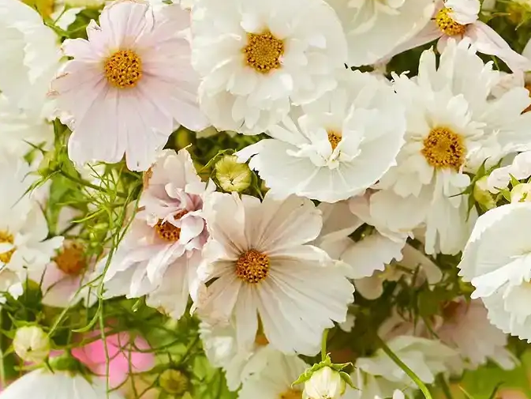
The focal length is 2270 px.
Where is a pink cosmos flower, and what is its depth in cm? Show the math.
Pixel: (128, 84)
Edges: (98, 161), (158, 6)
Size in pixels = sqrt((158 - 98)**2 + (161 - 6)**2) = 166 px
True size ~ 6.4 cm
Depth = focal length * true size / size in pixels = 2270 * 6.4 / 166 = 87.5 cm
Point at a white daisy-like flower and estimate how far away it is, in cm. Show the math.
Pixel: (450, 144)
Edges: (412, 231), (483, 61)
Size in pixels = sqrt((483 - 412)**2 + (231 - 61)**2) = 184 px
True size ~ 7.0 cm
Depth = focal length * true size / size in pixels = 2270 * 7.0 / 184 = 86.4 cm
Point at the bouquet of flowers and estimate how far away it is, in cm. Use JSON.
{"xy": [328, 111], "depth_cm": 87.1}
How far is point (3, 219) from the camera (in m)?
0.935
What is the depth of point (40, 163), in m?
0.948
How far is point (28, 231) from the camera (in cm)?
93.8
